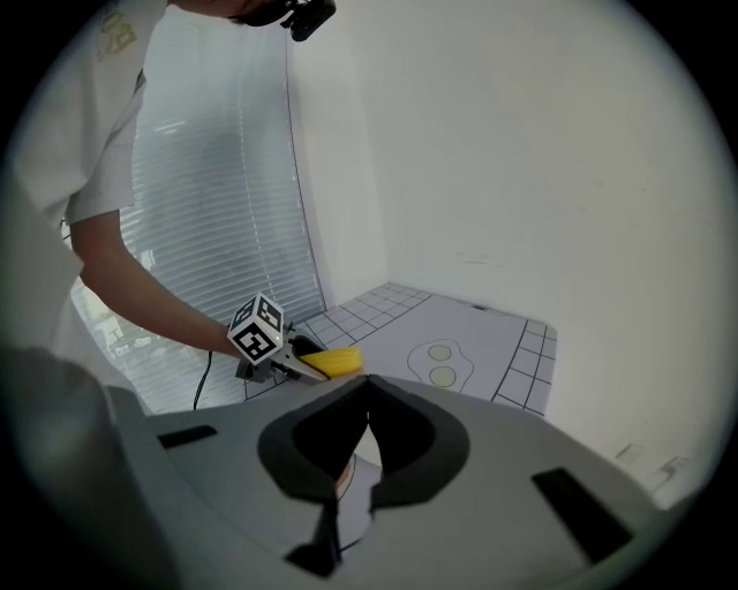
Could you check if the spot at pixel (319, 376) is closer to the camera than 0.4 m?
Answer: yep
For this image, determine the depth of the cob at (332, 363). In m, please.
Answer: The cob at (332, 363) sits about 0.304 m away.
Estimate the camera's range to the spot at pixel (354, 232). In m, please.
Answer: 0.604 m, roughly.
